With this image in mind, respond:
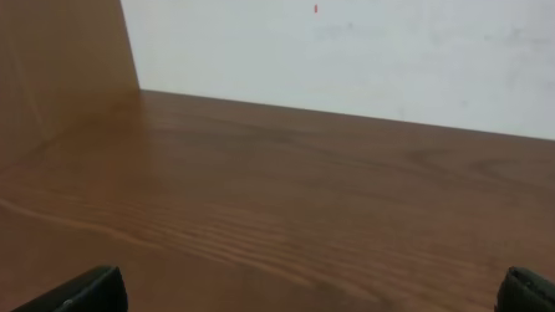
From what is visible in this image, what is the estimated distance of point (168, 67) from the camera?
750mm

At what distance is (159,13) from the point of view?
2.276ft

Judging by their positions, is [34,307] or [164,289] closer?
[34,307]

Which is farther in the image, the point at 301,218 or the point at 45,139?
the point at 45,139

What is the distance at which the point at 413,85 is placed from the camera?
1.971ft

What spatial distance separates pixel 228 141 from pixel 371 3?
0.946 feet

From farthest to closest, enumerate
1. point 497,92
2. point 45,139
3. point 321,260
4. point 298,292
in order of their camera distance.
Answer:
1. point 45,139
2. point 497,92
3. point 321,260
4. point 298,292

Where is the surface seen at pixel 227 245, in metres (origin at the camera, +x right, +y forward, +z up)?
(-0.051, 0.423, -0.092)

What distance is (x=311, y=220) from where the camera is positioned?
0.449 m

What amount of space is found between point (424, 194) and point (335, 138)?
17.0 cm

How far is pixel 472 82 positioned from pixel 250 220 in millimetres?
377

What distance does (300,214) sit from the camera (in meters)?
0.458

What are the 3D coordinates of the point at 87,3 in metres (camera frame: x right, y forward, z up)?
(-0.296, 0.645, 0.240)

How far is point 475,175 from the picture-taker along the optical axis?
1.630 feet

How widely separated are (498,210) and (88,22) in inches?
25.56

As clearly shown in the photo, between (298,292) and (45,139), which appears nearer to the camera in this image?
(298,292)

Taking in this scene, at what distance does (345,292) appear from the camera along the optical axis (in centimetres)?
36.1

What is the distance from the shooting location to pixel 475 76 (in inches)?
22.01

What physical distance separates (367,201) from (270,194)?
117mm

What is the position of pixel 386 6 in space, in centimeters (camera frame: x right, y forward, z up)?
(15.4, 55.4, 21.0)

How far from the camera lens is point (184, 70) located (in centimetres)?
74.0

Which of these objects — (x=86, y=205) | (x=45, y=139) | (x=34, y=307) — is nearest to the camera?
(x=34, y=307)

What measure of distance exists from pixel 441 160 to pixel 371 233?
7.03 inches
